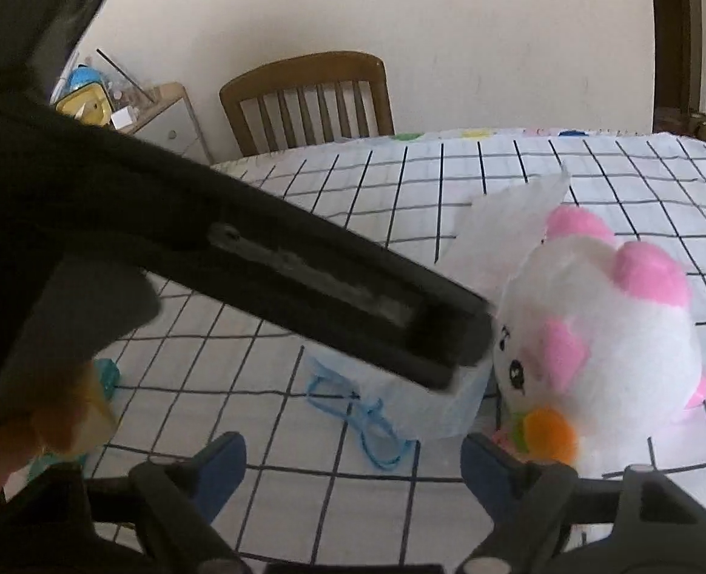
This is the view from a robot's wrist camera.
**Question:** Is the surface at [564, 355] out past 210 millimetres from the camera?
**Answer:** no

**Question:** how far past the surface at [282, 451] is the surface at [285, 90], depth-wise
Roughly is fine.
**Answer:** approx. 834 millimetres

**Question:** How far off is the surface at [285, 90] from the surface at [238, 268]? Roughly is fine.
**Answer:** approx. 1102 millimetres

